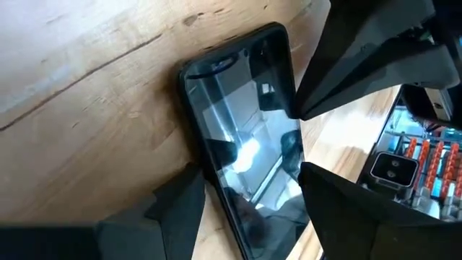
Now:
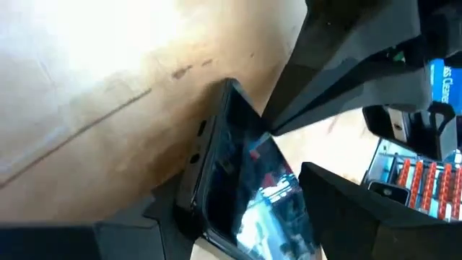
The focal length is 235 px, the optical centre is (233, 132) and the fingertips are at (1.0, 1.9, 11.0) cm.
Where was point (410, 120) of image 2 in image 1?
[451, 97]
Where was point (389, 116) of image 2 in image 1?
[427, 95]
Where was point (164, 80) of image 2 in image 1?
[174, 25]
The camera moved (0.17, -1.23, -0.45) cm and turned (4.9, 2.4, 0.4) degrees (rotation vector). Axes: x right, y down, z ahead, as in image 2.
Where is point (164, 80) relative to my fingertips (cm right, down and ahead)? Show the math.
Match in image 1: (174, 25)
Lens distortion: small
With the camera's turn undone = (174, 25) rotated by (-4.9, -2.4, -0.4) degrees = (165, 48)
Disparity in y = 48 - 80 = -32 px
Pixels from centre = 48 - 132 = -84 px
Depth = (focal length * move down - pixels from centre * move ahead) / disparity = (235 * (-1.23) - (-84) * (-0.45)) / (-32) = (-289.05 - 37.8) / (-32) = -326.85 / (-32) = 10.2 cm
Right of the camera = (x - centre x) * depth / focal length = (164 - 233) * 10.2 / 235 = -3.0 cm
Down from the camera = (y - centre y) * depth / focal length = (80 - 132) * 10.2 / 235 = -2.3 cm
Offset = (right, down, depth) - fingertips = (-3.0, -2.3, 10.2) - (1.0, 1.9, 11.0) = (-4.0, -4.2, -0.8) cm
Between the fingers? no
